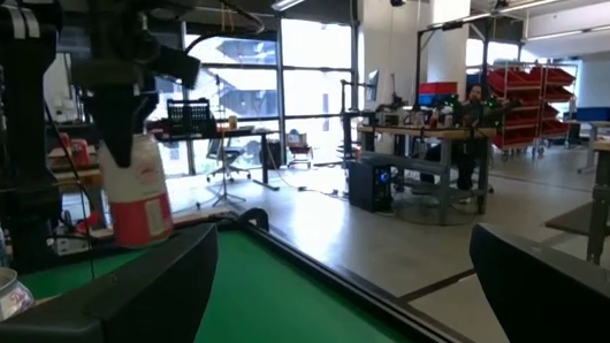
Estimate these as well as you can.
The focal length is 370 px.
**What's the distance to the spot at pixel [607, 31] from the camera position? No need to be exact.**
About 480 cm from the camera.

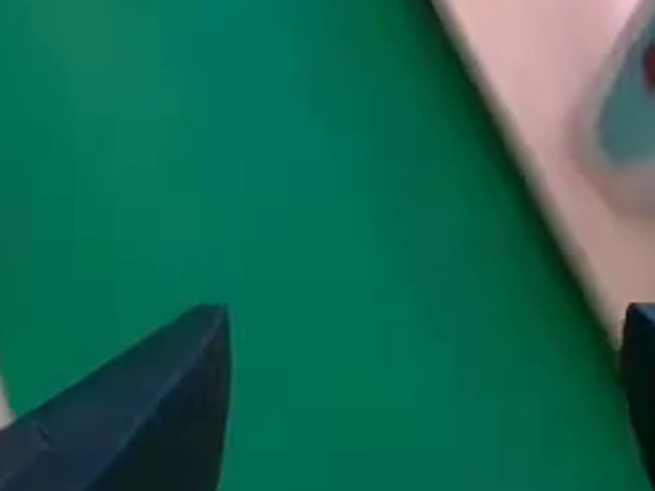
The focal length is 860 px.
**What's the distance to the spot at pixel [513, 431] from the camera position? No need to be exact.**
About 36 cm from the camera.

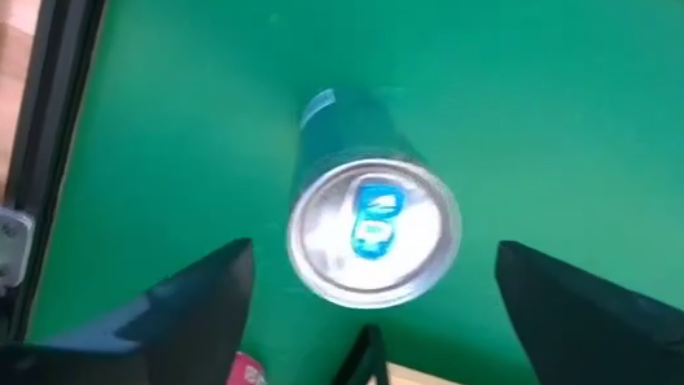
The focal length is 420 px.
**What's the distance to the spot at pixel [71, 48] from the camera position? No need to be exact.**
About 22 cm from the camera.

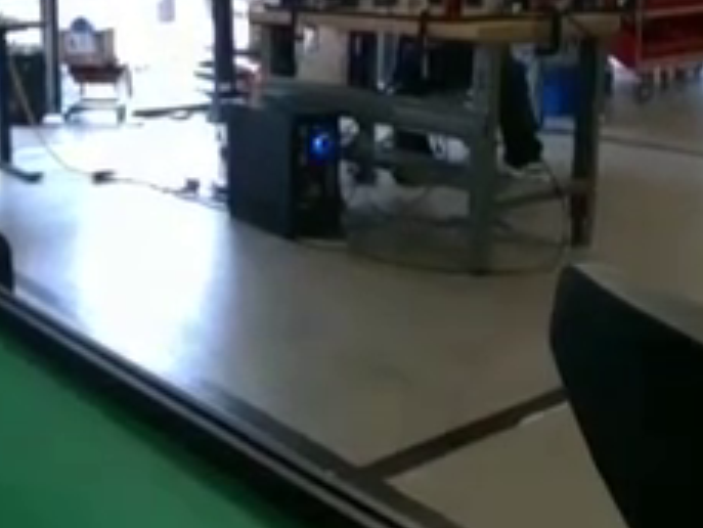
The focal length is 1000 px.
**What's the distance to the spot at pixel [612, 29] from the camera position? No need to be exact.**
About 338 cm from the camera.

